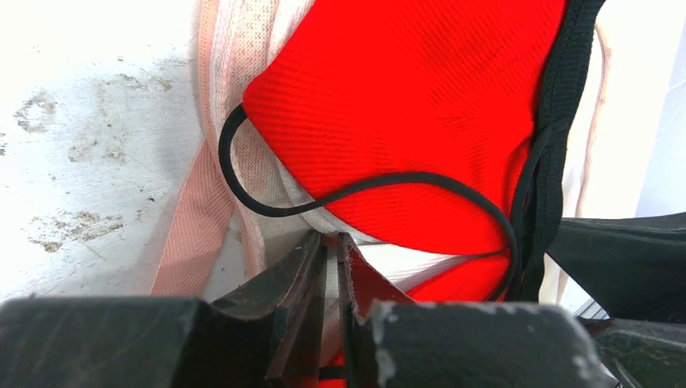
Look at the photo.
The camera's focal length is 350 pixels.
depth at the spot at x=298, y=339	8.3 cm
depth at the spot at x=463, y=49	14.1 cm
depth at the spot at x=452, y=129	15.4 cm
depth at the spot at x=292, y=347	7.3 cm
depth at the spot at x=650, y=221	18.7 cm
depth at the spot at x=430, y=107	14.6 cm
